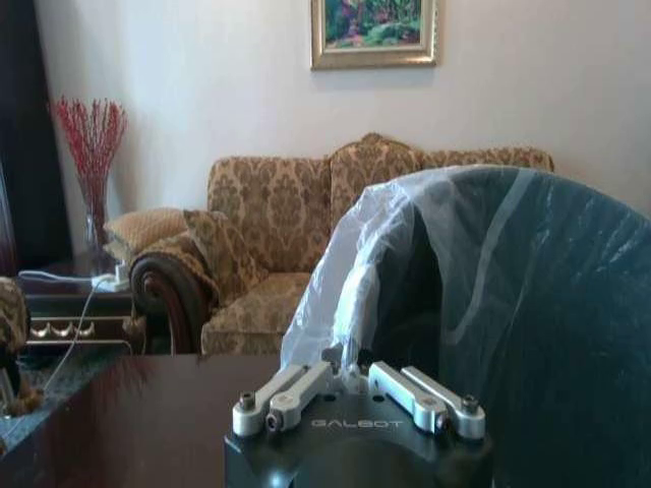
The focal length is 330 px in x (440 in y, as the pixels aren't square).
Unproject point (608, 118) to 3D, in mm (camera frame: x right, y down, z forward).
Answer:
(1794, -620, 2113)

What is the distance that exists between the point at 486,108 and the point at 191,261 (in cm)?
192.0

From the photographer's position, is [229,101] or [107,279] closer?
[107,279]

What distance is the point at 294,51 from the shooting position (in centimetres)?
216.5

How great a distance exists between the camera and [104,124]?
222.6 centimetres

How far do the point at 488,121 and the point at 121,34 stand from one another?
97.82 inches

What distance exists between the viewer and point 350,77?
2.180m

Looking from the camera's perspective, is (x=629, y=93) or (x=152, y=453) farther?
(x=629, y=93)

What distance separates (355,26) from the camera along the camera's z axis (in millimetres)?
2108

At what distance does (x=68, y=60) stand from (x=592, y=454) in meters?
3.014

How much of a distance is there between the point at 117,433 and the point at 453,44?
2275mm

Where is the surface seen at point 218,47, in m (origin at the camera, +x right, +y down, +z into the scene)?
(-0.747, -0.994, 2.181)

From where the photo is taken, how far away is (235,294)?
5.195 ft

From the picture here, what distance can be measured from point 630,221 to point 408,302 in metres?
0.152

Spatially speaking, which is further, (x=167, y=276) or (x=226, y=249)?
(x=226, y=249)

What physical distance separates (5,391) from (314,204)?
1.440 m

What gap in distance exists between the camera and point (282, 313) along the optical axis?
1.439 meters

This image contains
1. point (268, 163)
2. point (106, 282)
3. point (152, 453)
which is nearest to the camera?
point (152, 453)

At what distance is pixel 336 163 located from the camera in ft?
6.569

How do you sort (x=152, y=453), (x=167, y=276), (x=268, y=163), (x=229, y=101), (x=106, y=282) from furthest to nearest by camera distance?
(x=229, y=101)
(x=268, y=163)
(x=106, y=282)
(x=167, y=276)
(x=152, y=453)

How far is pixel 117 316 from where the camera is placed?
153.9cm

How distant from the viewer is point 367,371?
19.1 cm

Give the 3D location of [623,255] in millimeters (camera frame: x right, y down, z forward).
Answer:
(200, 5, 224)
